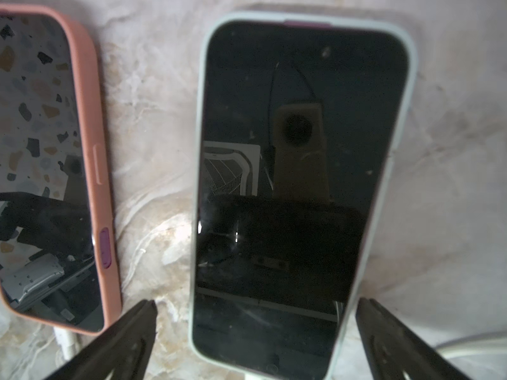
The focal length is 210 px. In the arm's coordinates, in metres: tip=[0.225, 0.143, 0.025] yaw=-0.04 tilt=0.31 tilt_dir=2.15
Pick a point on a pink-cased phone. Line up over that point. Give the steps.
Pink-cased phone: at (89, 141)
Spot straight below the gripper: (263, 297)
Error right in the picture ≈ -0.076 m
Error up in the picture ≈ 0.068 m
Picture right, in the arm's axes = (cos(yaw), sin(yaw)) = (cos(-0.04), sin(-0.04)) = (0.999, -0.040)
Picture up, in the arm's axes = (-sin(yaw), cos(yaw)) = (0.040, 0.999)
Move = error right × picture right + error up × picture up = -0.076 × (0.999, -0.040) + 0.068 × (0.040, 0.999) = (-0.073, 0.071) m
Goal = tip + move = (0.225, 0.143) + (-0.073, 0.071) = (0.152, 0.214) m
Length of the move = √((-0.073)² + 0.071²) = 0.102 m
Lined up to begin with (within 0.02 m)? 0.102 ≥ 0.02, so no
